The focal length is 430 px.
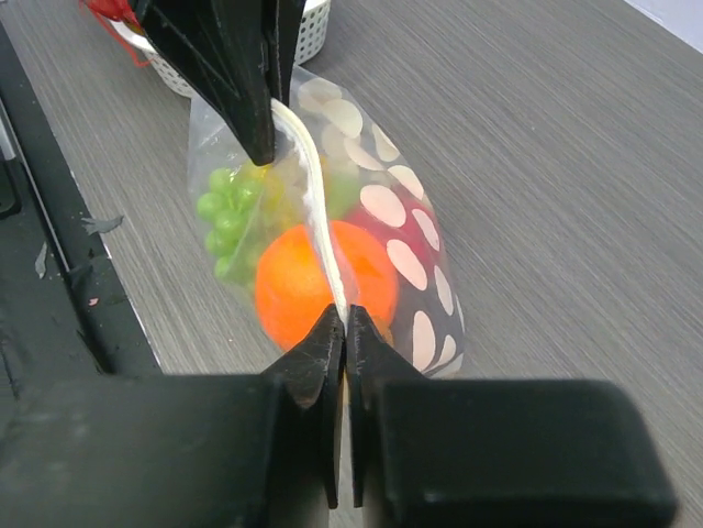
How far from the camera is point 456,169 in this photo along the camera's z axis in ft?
1.431

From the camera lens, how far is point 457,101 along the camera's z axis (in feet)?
1.571

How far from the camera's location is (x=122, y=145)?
44.3 cm

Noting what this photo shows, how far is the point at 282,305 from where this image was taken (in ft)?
0.698

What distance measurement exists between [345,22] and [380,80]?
0.112 meters

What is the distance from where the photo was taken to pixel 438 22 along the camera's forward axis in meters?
0.540

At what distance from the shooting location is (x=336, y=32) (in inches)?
20.78

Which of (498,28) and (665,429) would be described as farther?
(498,28)

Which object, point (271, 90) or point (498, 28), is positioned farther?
point (498, 28)

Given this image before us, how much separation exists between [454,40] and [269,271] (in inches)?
17.63

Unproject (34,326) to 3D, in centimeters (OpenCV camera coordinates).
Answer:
(-26.6, 5.2, 35.5)

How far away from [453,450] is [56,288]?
1.416 feet

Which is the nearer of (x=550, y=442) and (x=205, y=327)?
(x=550, y=442)

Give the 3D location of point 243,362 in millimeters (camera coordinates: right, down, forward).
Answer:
(-89, 80, 347)

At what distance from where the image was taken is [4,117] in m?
0.460

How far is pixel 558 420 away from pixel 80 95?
22.87 inches

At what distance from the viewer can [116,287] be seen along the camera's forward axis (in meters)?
0.381
